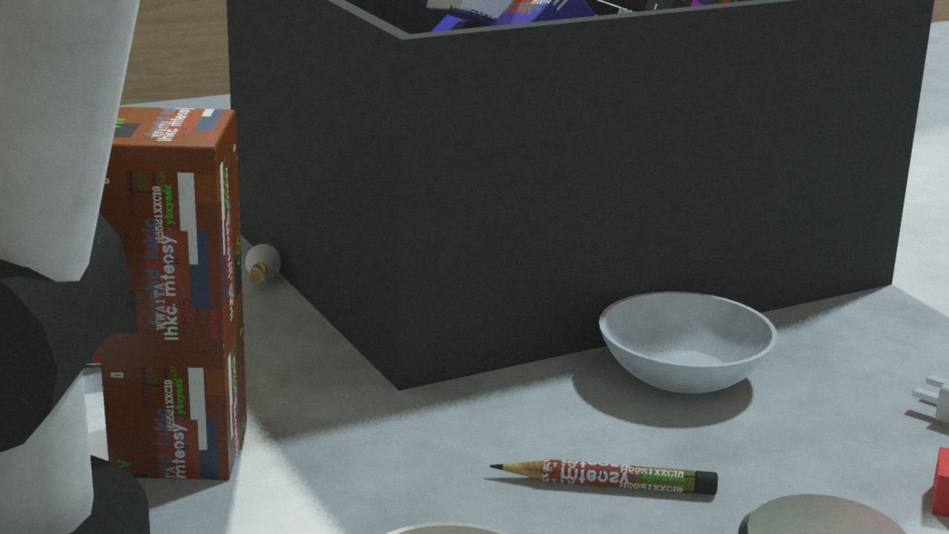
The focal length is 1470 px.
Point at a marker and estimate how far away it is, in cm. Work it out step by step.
Position in the image: (616, 475)
Edges: (490, 466), (717, 483)
Apparent span = sqrt((717 - 490)^2 + (483 - 466)^2) = 228 px
Actual span: about 12.4 cm
Distance = focal length * actual span / apparent span = 1470 * 12.4 / 228 = 79.9 cm
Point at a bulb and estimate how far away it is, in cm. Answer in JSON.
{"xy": [262, 262], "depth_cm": 103.7}
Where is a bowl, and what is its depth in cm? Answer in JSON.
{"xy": [686, 340], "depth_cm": 96.3}
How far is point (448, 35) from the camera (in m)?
0.832
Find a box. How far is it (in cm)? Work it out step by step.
Position in the image: (176, 295)
Edges: (163, 107), (176, 479)
Apparent span = sqrt((176 - 163)^2 + (479 - 107)^2) = 372 px
Actual span: about 20.1 cm
Distance = focal length * actual span / apparent span = 1470 * 20.1 / 372 = 79.4 cm
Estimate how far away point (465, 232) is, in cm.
88.5
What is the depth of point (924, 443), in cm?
86.1
